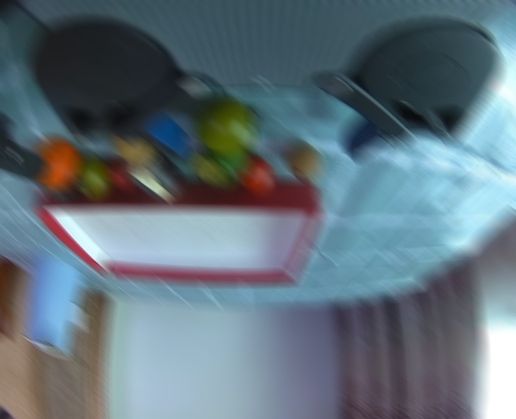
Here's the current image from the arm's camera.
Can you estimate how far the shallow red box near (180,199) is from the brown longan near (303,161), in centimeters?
10.4 cm
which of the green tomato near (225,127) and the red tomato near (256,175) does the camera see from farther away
the red tomato
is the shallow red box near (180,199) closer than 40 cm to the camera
yes
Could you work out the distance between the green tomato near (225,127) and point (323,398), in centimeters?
141.4 cm
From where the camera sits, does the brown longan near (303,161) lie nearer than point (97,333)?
yes
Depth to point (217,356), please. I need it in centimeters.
100.6 cm
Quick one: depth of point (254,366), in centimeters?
102.7 cm
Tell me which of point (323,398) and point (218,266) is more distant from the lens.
point (323,398)
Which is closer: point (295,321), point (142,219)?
point (142,219)
